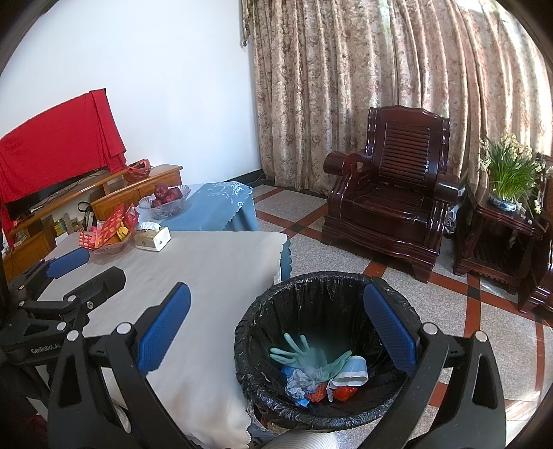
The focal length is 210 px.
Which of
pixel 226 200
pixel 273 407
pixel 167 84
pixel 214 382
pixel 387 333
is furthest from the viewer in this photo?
pixel 167 84

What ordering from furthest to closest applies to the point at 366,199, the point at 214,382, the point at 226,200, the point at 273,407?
1. the point at 366,199
2. the point at 226,200
3. the point at 214,382
4. the point at 273,407

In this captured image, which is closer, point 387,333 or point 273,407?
point 387,333

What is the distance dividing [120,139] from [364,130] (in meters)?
2.032

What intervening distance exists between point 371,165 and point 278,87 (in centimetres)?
135.2

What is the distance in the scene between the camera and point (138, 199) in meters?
1.377

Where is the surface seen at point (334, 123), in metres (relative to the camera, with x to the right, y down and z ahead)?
(0.555, -1.016, 1.867)

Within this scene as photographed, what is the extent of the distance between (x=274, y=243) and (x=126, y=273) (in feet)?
1.625

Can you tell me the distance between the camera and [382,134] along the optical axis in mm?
1454

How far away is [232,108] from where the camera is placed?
2245mm

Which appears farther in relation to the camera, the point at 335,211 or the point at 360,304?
the point at 335,211

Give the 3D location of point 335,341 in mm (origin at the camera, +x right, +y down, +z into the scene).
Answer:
(155, 306, 492)

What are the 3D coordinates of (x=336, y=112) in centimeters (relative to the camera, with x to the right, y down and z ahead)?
(57.1, -110.5, 178.7)

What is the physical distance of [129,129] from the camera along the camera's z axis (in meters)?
1.451

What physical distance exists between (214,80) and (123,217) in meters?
2.024

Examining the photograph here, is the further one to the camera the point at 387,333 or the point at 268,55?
the point at 268,55

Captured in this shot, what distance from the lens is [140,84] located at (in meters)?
1.340

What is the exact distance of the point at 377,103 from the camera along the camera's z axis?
149.0 cm

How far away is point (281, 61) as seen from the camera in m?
1.811

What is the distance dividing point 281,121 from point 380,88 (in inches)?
44.83

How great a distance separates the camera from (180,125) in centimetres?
185.2

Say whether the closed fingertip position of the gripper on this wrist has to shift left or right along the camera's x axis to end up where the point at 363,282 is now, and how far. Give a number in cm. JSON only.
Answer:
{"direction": "right", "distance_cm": 18.6}

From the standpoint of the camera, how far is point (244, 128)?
2.486m

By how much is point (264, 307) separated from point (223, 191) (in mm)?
837

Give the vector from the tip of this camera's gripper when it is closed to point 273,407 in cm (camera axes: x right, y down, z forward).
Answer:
(-0.7, 21.8, 8.8)

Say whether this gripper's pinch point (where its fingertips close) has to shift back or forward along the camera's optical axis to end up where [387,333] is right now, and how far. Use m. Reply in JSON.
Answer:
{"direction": "back", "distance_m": 0.047}

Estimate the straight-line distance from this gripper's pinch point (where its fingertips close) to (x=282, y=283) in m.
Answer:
0.329
